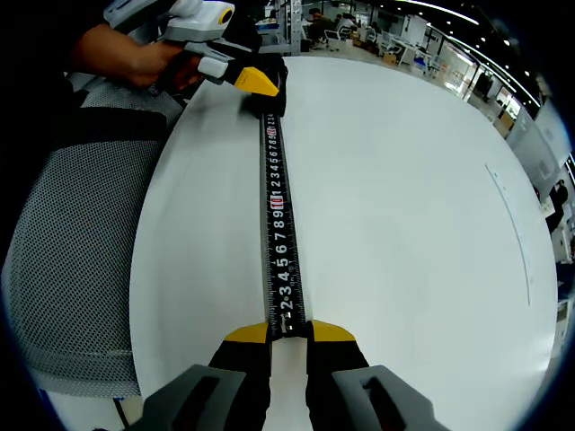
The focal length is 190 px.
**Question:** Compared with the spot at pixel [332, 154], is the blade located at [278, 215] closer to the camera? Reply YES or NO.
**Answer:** YES

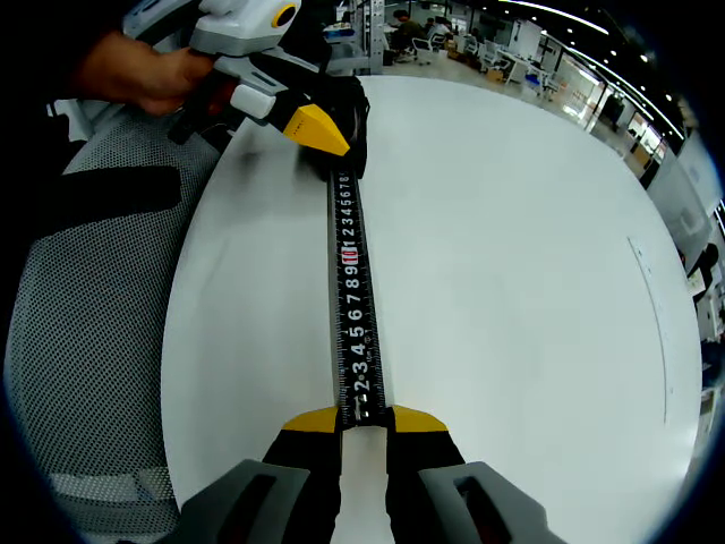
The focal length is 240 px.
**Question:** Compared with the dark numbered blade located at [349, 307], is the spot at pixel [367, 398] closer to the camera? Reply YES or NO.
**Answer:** YES

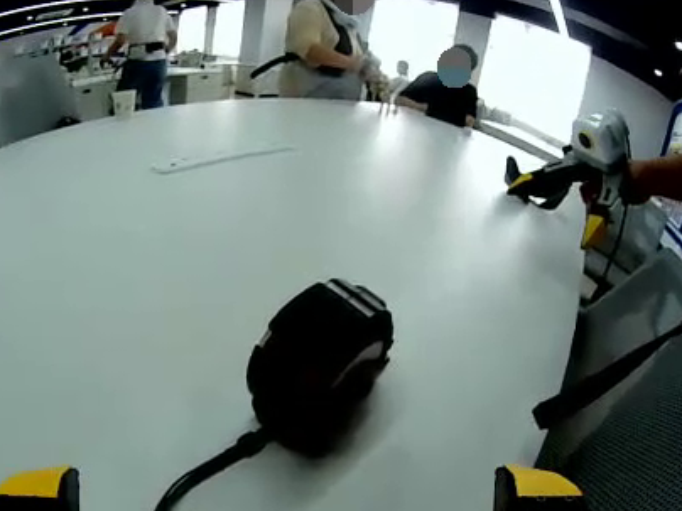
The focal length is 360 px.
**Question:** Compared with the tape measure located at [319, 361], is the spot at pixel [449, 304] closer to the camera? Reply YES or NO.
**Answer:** NO

